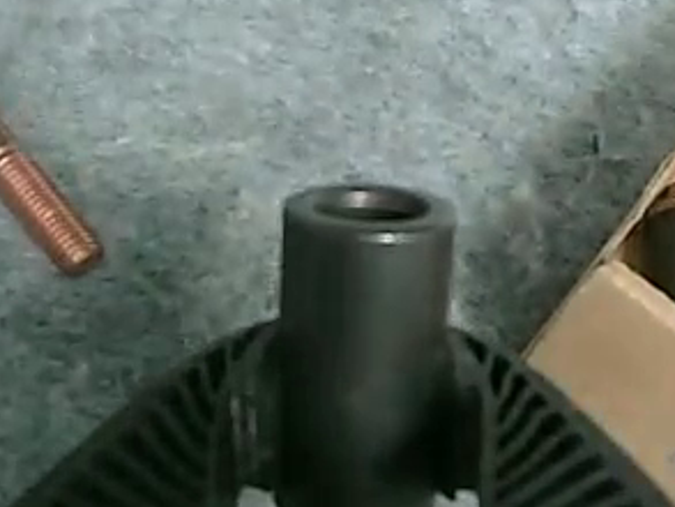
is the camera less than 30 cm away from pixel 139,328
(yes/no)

Yes.

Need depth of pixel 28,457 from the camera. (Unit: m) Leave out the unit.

0.19

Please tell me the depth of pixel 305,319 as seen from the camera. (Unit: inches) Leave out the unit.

5

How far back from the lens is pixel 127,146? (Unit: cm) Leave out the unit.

23

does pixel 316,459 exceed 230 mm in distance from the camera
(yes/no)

No.

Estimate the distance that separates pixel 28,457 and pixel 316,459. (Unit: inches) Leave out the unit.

3

